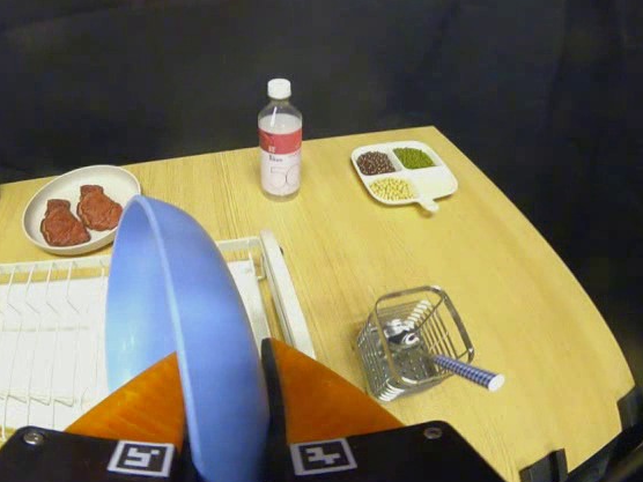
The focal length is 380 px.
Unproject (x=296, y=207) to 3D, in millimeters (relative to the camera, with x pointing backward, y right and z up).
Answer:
(-551, -36, 56)

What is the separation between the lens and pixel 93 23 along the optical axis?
0.442 metres

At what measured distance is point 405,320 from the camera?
374 mm

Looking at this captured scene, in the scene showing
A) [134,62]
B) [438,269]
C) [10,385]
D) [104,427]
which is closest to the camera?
[104,427]

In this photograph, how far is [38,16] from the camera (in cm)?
39.0

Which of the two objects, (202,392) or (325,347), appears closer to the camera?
(202,392)

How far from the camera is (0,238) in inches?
17.10

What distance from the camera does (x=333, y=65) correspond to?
0.638 meters

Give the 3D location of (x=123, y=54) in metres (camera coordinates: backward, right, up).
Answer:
(-0.506, -0.326, 0.364)

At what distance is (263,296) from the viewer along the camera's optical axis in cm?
42.7

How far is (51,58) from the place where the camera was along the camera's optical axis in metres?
0.461

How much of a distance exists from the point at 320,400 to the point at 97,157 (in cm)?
75.3

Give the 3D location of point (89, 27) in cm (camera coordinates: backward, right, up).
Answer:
(-44.4, -36.9, 40.7)

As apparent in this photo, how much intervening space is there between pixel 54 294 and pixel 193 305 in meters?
0.405

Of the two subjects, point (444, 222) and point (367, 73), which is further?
point (367, 73)

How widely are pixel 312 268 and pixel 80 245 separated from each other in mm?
305

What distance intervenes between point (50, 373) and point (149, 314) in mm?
231

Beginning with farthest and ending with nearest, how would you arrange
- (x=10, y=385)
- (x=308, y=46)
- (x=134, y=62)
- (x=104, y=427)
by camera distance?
(x=308, y=46) → (x=134, y=62) → (x=10, y=385) → (x=104, y=427)

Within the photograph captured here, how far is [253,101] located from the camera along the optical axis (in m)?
0.655

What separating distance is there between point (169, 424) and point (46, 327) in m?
0.386

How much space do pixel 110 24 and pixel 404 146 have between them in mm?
570

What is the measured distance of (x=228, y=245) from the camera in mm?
396

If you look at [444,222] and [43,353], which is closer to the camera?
[43,353]
